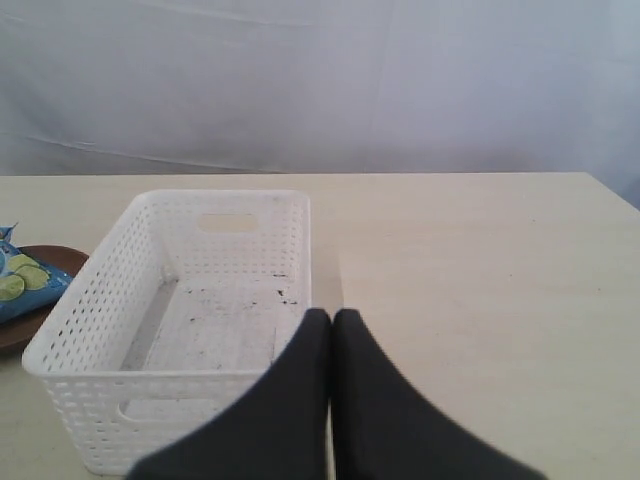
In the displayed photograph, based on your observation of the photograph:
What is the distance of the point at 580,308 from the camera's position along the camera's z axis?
1.479 feet

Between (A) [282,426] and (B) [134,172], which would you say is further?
(B) [134,172]

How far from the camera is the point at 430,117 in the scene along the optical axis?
0.937 metres

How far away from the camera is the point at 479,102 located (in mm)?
919

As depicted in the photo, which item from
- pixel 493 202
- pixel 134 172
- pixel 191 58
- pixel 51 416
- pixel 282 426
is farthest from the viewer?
pixel 134 172

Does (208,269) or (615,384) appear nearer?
(615,384)

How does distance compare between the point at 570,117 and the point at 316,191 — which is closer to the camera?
the point at 316,191

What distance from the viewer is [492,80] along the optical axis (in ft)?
2.939

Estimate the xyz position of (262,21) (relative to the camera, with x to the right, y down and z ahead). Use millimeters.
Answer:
(-97, -341, 852)

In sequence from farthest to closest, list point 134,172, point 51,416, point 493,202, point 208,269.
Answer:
point 134,172 → point 493,202 → point 208,269 → point 51,416

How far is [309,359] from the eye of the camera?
0.092 m

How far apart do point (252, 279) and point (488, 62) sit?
641 millimetres

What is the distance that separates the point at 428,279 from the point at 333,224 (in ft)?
0.459

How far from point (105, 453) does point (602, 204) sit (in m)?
0.621

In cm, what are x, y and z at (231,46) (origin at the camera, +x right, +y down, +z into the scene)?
(-15.5, -30.7, 87.4)

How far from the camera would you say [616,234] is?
572 millimetres

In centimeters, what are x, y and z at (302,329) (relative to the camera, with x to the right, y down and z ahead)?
(-0.4, 2.4, 10.7)

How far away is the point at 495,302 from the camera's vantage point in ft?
1.493

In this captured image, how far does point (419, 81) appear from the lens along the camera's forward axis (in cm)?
90.0

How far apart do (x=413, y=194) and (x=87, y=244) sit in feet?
1.300

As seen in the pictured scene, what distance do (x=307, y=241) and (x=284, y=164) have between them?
62.3 centimetres

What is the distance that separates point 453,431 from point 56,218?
1.967 feet

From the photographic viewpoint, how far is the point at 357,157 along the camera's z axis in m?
0.983
